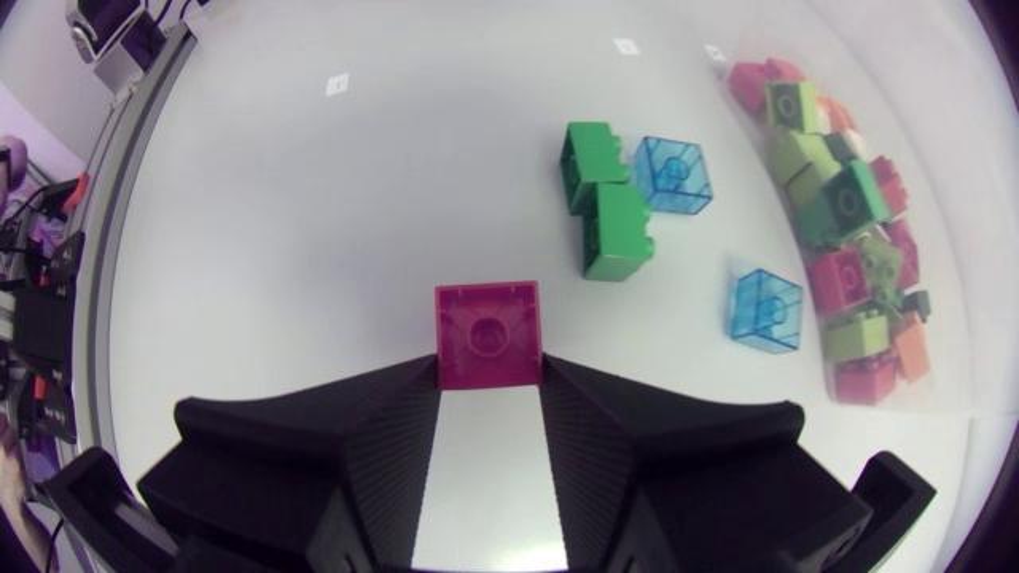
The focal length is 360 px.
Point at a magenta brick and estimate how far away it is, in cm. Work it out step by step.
Pixel: (489, 336)
Edges: (485, 284), (490, 387)
Span in pixels = sqrt((490 - 485)^2 + (387 - 284)^2) = 103 px
True span ≈ 3.1 cm
Distance = focal length * true span / span in pixels = 360 * 3.1 / 103 = 10.8 cm
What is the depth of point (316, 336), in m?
0.150
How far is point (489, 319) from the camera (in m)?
0.106
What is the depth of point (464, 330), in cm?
10.6
